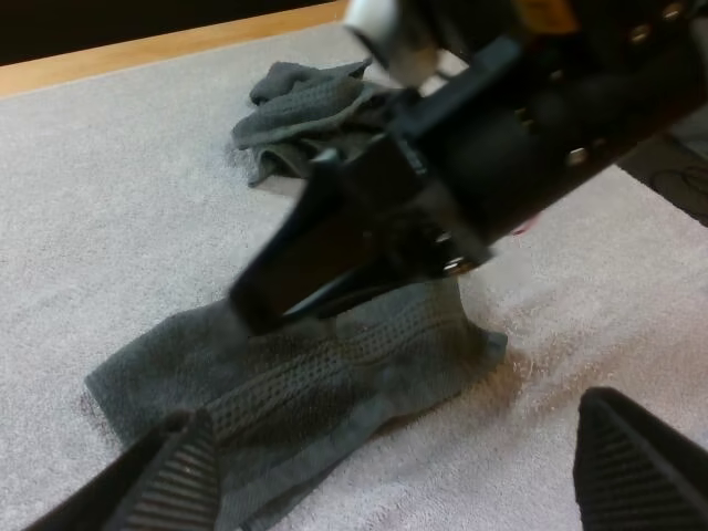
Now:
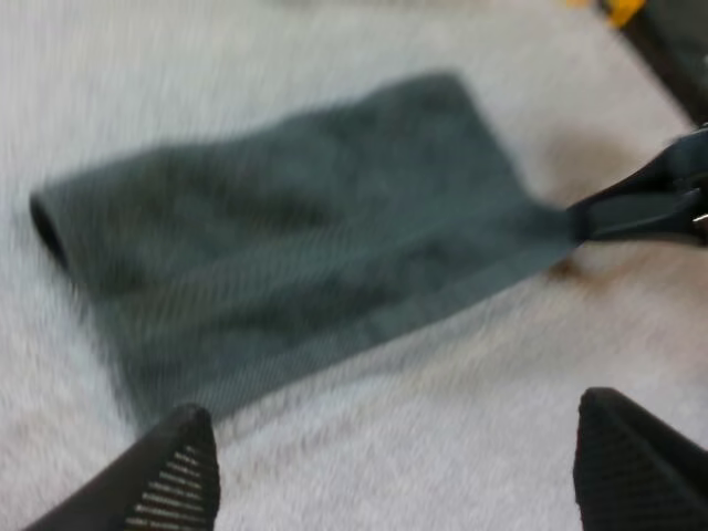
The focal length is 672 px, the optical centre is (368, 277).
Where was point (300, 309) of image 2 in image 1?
[292, 420]
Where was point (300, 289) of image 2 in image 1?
[290, 405]
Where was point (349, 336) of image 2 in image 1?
[336, 435]
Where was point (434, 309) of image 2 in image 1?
[409, 400]
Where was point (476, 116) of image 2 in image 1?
hidden
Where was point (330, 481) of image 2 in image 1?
out of view
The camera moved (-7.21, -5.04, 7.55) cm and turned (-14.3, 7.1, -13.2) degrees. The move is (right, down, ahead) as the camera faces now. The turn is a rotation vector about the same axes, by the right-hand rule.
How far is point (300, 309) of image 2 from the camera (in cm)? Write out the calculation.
Match in image 1: (292, 420)
Lens distortion: small
With the camera's turn undone = (292, 420) rotated by (14.3, -7.1, 13.2) degrees = (197, 222)
Parallax in x = 197 - 300 = -103 px
Pixels from centre = 197 - 368 = -171 px
Depth = (focal length · move right - pixels from centre · move ahead) / parallax = (672 · (-7.21) - (-171) · 7.55) / (-103) = (-4845.12 - (-1291.05)) / (-103) = -3554.07 / (-103) = 34.5 cm
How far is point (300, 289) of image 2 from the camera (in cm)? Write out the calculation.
Match in image 1: (290, 405)
Lens distortion: small
With the camera's turn undone = (290, 405) rotated by (14.3, -7.1, 13.2) degrees = (197, 207)
Parallax in x = 197 - 300 = -103 px
Pixels from centre = 197 - 368 = -171 px
Depth = (focal length · move right - pixels from centre · move ahead) / parallax = (672 · (-7.21) - (-171) · 7.55) / (-103) = (-4845.12 - (-1291.05)) / (-103) = -3554.07 / (-103) = 34.5 cm
